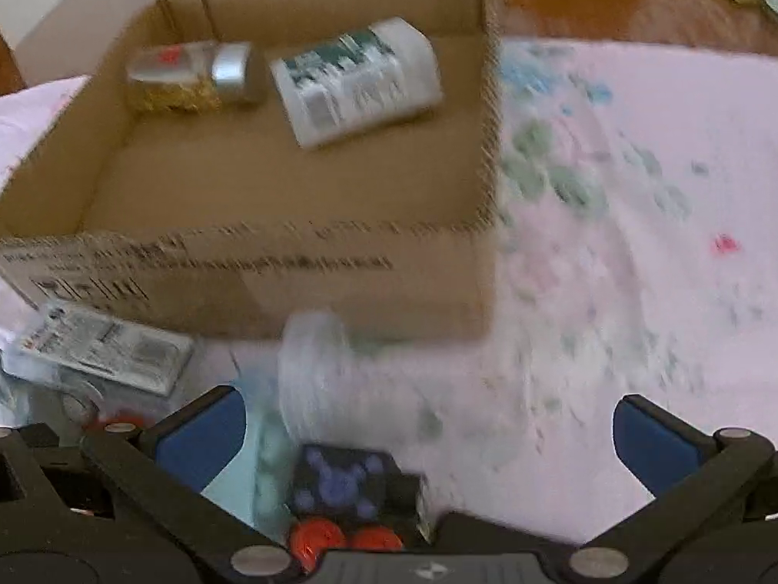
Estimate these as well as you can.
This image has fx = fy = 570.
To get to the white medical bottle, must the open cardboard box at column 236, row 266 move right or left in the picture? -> right
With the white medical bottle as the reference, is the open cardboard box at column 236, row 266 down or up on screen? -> down
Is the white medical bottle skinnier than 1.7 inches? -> no
